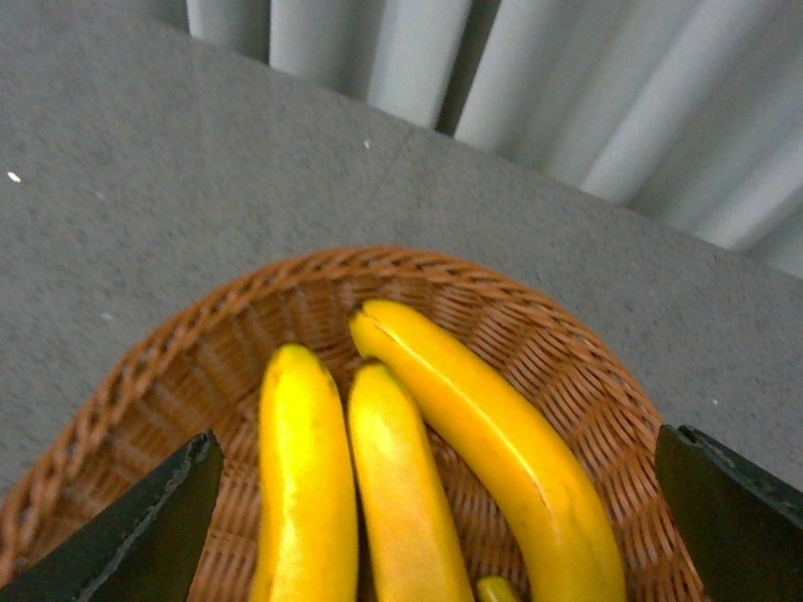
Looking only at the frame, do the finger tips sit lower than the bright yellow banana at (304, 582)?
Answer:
No.
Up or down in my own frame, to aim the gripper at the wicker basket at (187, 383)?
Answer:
Down.
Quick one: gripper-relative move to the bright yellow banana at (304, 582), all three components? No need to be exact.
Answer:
36 mm to the left, 109 mm down and 43 mm forward.
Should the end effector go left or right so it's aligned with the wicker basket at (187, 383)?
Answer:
Left.
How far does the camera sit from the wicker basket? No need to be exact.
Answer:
229 mm.
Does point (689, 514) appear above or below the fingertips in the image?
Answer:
Below.
